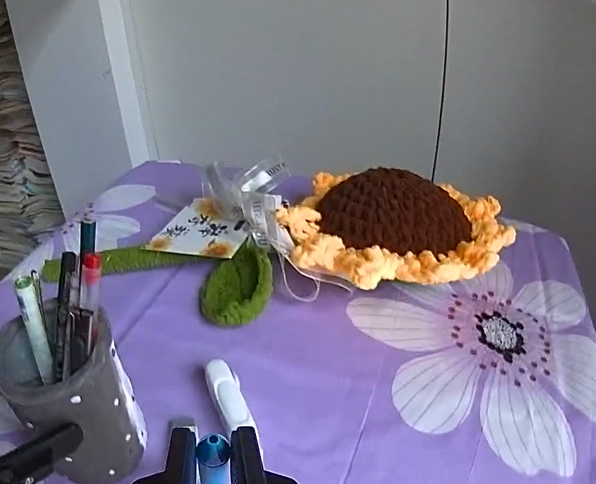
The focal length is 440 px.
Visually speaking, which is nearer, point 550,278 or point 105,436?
point 105,436

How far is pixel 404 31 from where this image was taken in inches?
23.80

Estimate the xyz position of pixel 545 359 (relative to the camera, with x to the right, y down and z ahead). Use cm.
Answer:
(21.5, 8.6, 32.3)

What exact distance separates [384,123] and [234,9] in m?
0.30

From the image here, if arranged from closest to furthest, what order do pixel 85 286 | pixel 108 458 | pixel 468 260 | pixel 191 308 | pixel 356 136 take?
pixel 85 286, pixel 108 458, pixel 468 260, pixel 191 308, pixel 356 136

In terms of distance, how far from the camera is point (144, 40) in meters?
0.71

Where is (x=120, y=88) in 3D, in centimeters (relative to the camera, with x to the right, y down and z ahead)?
(-30.5, -29.1, 72.1)

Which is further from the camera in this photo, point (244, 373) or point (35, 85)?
point (35, 85)

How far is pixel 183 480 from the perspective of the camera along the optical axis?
81 millimetres

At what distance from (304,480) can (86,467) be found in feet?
0.43

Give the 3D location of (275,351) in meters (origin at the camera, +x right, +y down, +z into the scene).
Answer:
(-0.016, 0.082, 0.321)

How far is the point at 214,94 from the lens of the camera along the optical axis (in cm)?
74.5

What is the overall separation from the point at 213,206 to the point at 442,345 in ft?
0.84

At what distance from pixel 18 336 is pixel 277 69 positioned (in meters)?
0.61

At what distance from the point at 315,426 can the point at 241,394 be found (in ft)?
0.19

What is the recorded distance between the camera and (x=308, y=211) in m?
0.39

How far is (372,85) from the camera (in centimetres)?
66.9

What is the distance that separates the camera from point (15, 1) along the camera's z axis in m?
0.63

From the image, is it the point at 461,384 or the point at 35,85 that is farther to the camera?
the point at 35,85

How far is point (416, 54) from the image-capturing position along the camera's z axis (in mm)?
620

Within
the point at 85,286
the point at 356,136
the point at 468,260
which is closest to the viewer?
the point at 85,286

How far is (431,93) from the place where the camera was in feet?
2.13

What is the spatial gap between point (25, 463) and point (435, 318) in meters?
0.32
